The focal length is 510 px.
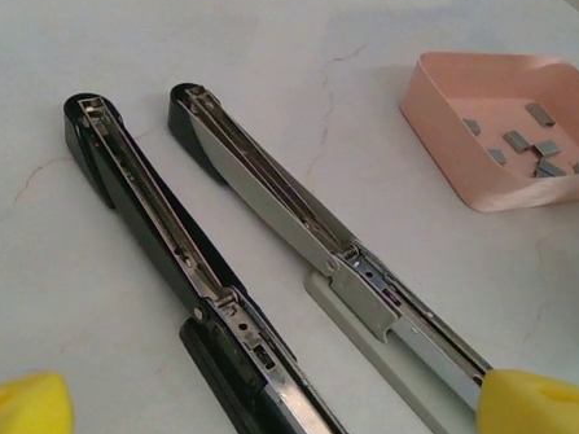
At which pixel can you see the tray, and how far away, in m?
(460, 176), 0.355 m

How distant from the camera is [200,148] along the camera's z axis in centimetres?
29.4

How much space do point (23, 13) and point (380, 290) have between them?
0.299 m

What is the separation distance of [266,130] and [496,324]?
0.186 meters

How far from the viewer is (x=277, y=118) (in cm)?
35.3

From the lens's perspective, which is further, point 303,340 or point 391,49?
point 391,49

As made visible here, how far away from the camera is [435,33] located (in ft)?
1.677

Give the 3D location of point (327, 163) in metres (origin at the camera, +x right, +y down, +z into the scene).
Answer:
(0.025, -0.035, 0.340)

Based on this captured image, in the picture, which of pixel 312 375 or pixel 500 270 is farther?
pixel 500 270

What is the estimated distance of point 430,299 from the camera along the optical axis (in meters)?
0.297

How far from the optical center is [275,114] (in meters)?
0.355

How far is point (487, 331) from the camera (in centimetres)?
29.6

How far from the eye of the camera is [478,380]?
0.238 m

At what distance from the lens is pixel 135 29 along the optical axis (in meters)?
0.365

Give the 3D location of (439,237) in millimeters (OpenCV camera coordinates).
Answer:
(96, 13, 331)

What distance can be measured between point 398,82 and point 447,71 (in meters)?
0.041

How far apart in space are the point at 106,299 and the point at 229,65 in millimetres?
210

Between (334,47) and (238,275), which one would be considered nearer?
(238,275)
